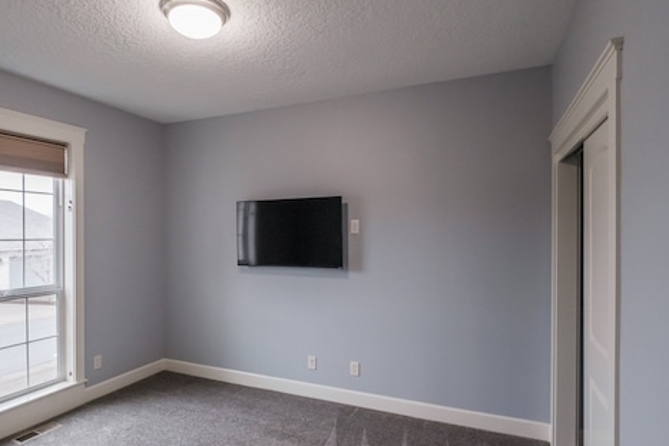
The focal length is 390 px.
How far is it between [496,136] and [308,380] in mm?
2576

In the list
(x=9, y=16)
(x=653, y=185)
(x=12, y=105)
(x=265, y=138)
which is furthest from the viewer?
(x=265, y=138)

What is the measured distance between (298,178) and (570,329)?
7.73ft

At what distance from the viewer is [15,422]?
2665mm

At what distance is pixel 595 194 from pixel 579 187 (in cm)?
78

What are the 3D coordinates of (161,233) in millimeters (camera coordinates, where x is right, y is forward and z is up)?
(-1921, 4155, -112)

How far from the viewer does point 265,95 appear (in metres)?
3.43

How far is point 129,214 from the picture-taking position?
148 inches

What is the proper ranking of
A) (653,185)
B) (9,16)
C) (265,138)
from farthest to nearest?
(265,138) > (9,16) > (653,185)

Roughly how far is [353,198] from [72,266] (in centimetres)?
251

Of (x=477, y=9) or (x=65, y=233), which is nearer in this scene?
(x=477, y=9)

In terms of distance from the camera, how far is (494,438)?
2.95m

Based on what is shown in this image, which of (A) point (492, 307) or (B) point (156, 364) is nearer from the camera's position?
(A) point (492, 307)

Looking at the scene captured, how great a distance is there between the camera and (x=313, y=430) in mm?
2923

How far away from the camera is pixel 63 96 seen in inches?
124

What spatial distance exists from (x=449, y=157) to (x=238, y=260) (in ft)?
6.88

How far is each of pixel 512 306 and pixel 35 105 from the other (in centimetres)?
398

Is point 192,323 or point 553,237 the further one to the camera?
point 192,323

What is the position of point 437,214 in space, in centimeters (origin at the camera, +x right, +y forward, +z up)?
(79, 324, 6)

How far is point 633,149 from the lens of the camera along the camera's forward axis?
4.51 feet

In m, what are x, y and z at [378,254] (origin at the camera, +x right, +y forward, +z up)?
(0.35, 3.39, -0.27)

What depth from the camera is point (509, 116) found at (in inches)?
122

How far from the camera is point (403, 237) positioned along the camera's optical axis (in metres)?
3.32
